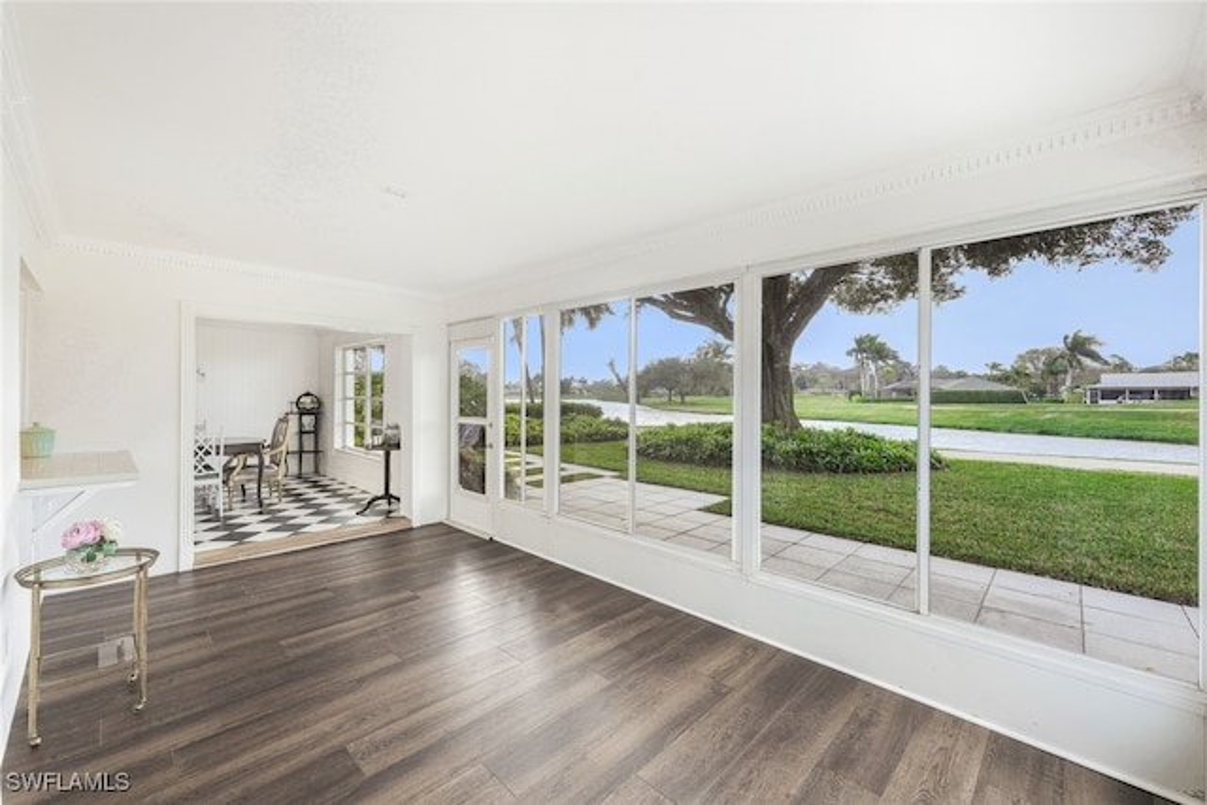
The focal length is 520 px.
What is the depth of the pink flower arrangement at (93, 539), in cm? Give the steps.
Edge pixels: (61, 541), (119, 541)
Physical size ≈ 25.5 cm
Size in pixels = 119 - 61 = 58 px
Distance = focal length · physical size / size in pixels = 520 · 25.5 / 58 = 228.6 cm
